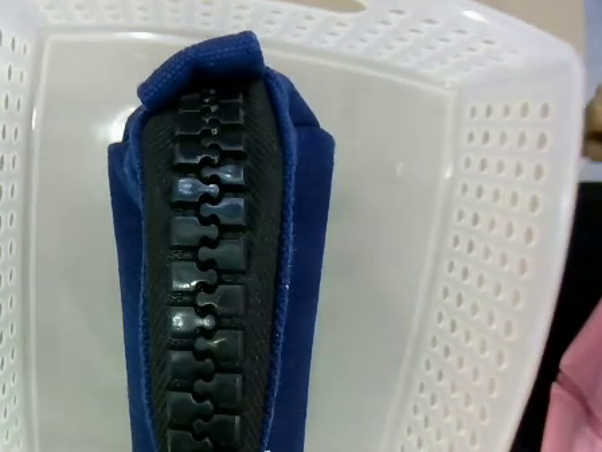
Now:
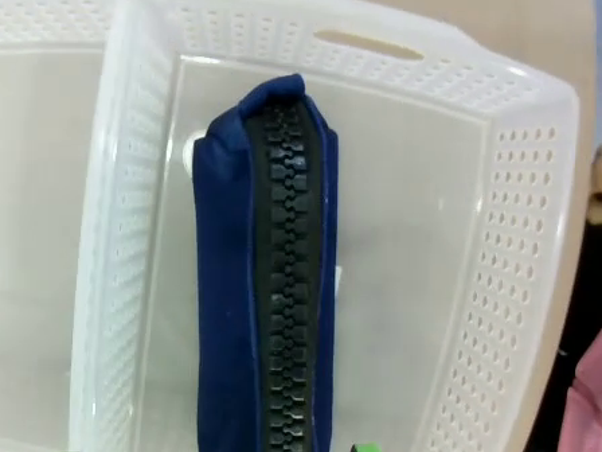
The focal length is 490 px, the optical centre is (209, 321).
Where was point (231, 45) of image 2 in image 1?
[102, 10]
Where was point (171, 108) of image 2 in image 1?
[35, 99]
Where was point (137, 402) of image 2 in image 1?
out of view
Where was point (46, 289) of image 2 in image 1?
out of view
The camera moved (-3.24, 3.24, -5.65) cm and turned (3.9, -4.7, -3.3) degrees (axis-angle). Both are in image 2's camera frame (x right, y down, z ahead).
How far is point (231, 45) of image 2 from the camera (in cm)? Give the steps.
Match in image 1: (102, 10)
Lens distortion: too large to triangulate
Depth ≈ 22.5 cm
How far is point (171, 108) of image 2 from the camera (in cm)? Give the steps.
Match in image 1: (35, 99)
Lens distortion: too large to triangulate
Depth ≈ 25.4 cm
